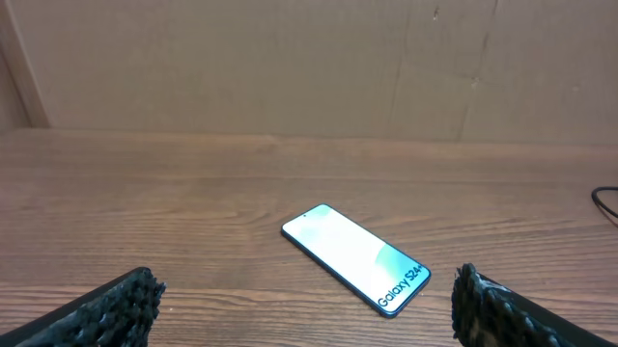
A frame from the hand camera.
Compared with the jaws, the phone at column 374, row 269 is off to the right.
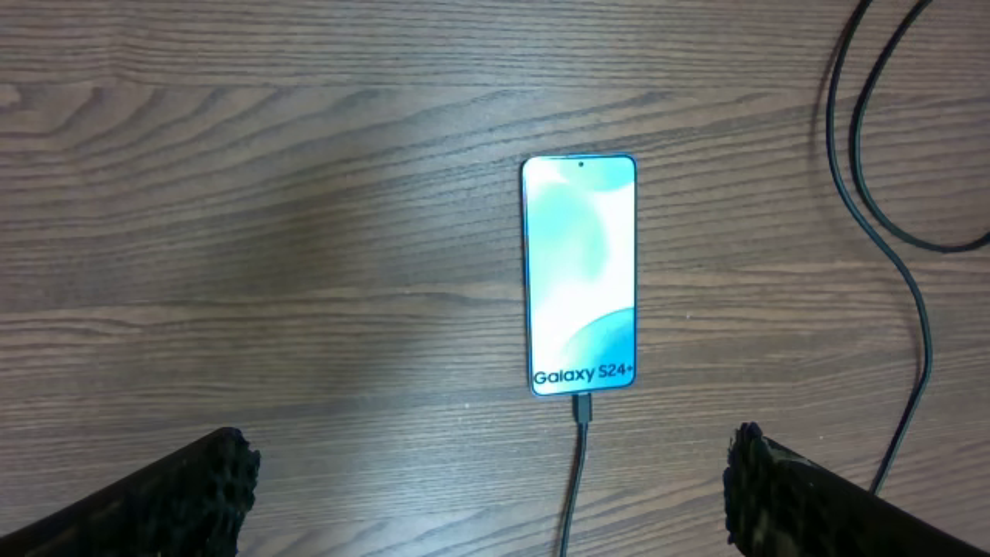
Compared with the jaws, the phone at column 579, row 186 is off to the right.
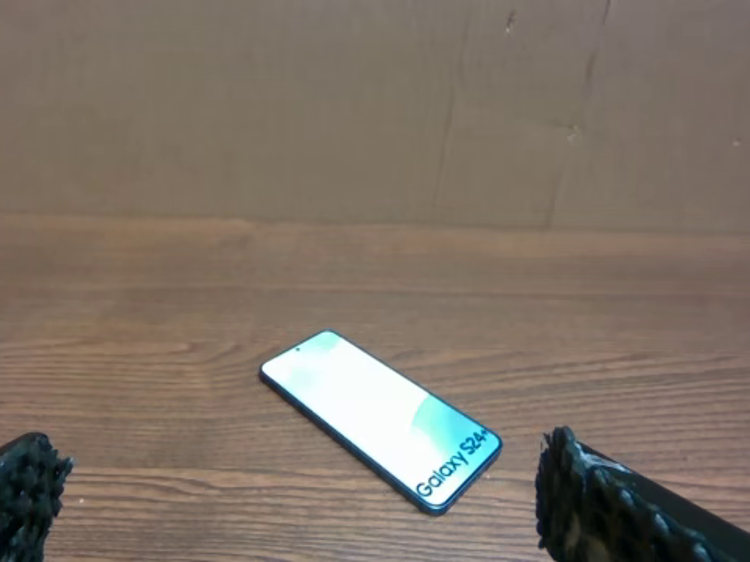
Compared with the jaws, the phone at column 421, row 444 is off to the right.
